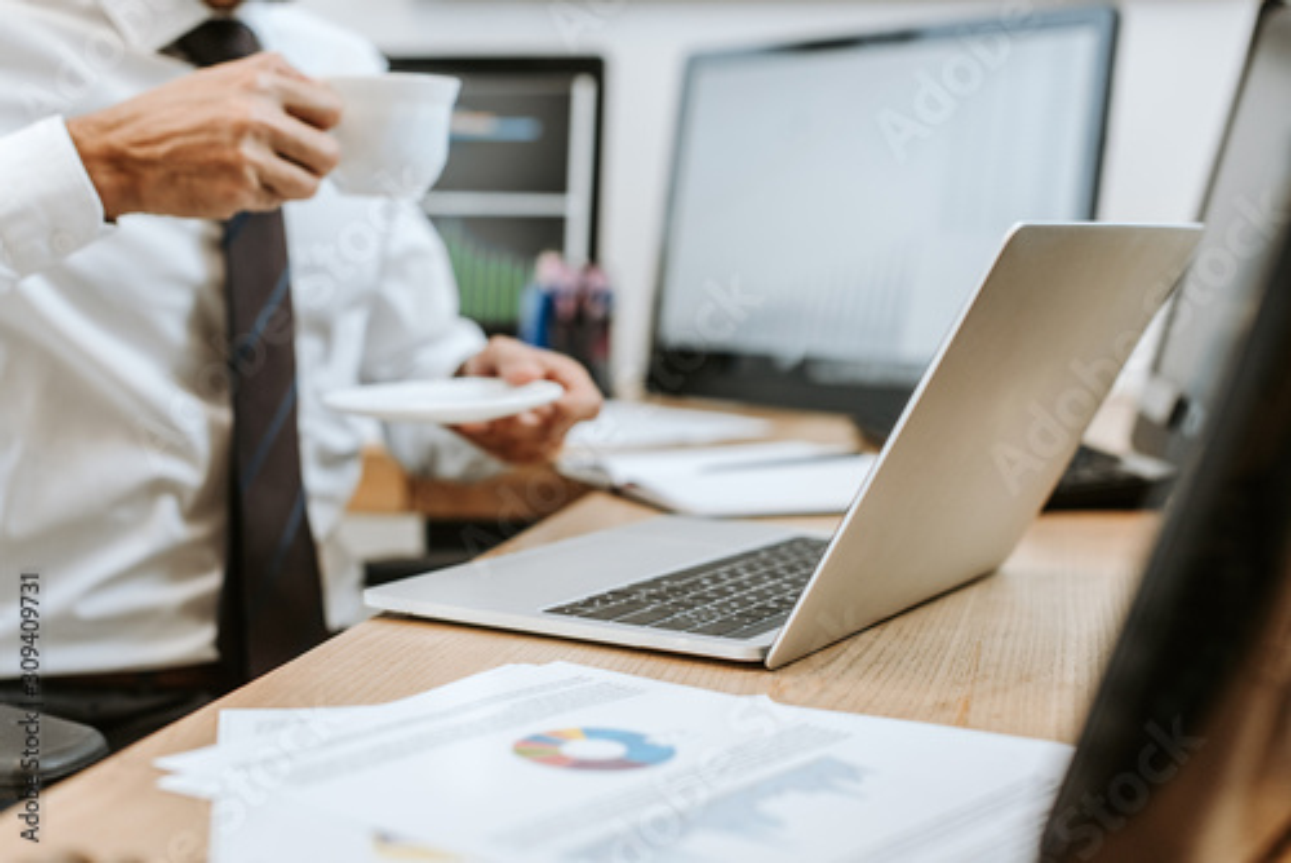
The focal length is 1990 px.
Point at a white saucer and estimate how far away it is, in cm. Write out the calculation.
Position in the image: (445, 399)
Endpoints: (324, 401), (564, 394)
Size in pixels = sqrt((564 - 324)^2 + (401 - 394)^2) = 240 px
Physical size ≈ 13.2 cm
Distance = focal length * physical size / size in pixels = 1990 * 13.2 / 240 = 109.5 cm
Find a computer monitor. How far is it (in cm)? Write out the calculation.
Position in the image: (517, 174)
Endpoints: (494, 332), (533, 58)
Size in pixels = sqrt((533 - 494)^2 + (332 - 58)^2) = 277 px
Physical size ≈ 24.3 cm
Distance = focal length * physical size / size in pixels = 1990 * 24.3 / 277 = 174.6 cm
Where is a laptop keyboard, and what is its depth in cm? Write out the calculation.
Position in the image: (713, 592)
Endpoints: (548, 613), (814, 569)
Size in pixels = sqrt((814 - 548)^2 + (613 - 569)^2) = 270 px
Physical size ≈ 13.1 cm
Distance = focal length * physical size / size in pixels = 1990 * 13.1 / 270 = 96.6 cm
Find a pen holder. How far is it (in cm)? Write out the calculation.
Position in the image: (569, 313)
Endpoints: (540, 257), (608, 391)
Size in pixels = sqrt((608 - 540)^2 + (391 - 257)^2) = 150 px
Physical size ≈ 12.4 cm
Distance = focal length * physical size / size in pixels = 1990 * 12.4 / 150 = 164.5 cm
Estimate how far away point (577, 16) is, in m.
1.78
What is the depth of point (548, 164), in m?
1.75
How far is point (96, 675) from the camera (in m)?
1.21
